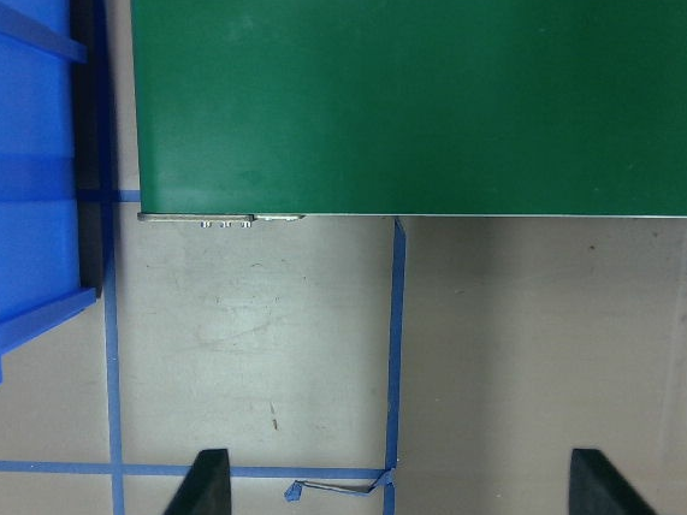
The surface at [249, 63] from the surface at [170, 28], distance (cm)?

Measured point to point, the surface at [249, 63] and the surface at [170, 28] are 5.6 centimetres apart.

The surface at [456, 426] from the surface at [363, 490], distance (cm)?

Measured point to point, the surface at [456, 426] and the surface at [363, 490] are 10.0 centimetres apart.

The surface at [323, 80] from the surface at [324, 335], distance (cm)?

Measured point to point, the surface at [323, 80] and the surface at [324, 335] are 20.9 centimetres apart.

